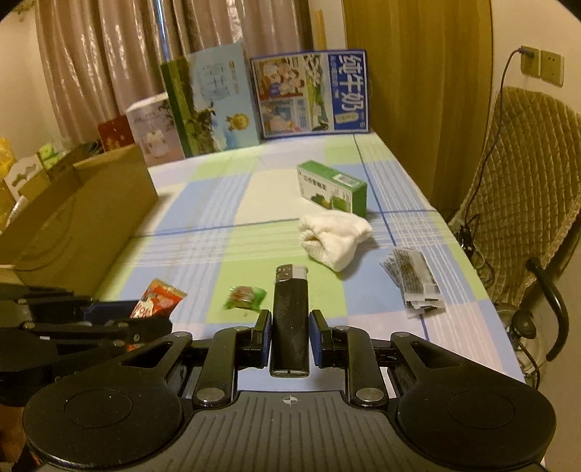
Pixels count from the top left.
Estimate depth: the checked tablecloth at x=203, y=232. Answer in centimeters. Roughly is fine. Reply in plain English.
From the viewpoint of this photo, the checked tablecloth at x=203, y=232 is 40 cm away.
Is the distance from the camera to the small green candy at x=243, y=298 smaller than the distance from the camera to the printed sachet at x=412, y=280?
Nope.
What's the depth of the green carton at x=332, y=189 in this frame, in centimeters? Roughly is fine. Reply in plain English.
The green carton at x=332, y=189 lies at roughly 37 cm from the camera.
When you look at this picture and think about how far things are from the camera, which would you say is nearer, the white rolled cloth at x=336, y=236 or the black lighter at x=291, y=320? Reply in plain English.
Of the white rolled cloth at x=336, y=236 and the black lighter at x=291, y=320, nearest the camera position is the black lighter.
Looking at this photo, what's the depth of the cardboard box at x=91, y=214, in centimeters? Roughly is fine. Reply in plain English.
The z-distance from the camera to the cardboard box at x=91, y=214 is 32 cm.
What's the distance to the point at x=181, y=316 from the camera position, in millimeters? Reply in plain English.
The camera sees the point at x=181, y=316 at a depth of 285 mm.
